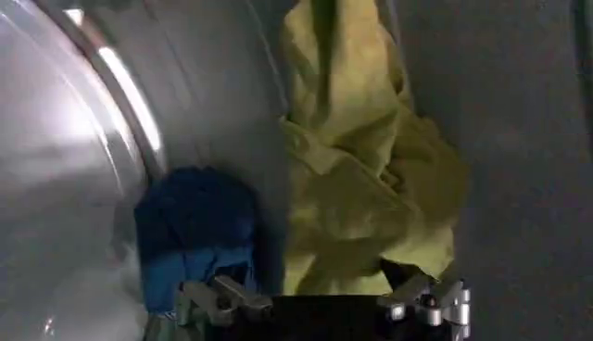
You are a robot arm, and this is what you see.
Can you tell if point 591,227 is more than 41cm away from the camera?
No
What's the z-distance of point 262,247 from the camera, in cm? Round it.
41cm
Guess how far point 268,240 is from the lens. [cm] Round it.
41cm
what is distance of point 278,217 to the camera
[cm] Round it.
40cm
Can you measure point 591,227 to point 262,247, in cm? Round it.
33cm
